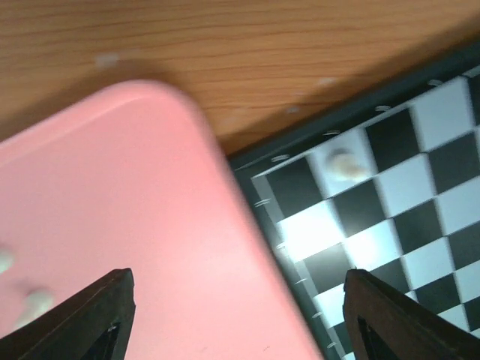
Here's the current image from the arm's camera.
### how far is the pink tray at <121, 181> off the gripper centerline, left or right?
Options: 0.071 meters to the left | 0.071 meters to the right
0.071 meters to the left

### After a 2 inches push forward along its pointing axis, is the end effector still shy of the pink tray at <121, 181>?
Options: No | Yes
Yes

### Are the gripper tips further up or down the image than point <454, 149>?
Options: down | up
down

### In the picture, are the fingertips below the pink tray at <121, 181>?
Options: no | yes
yes

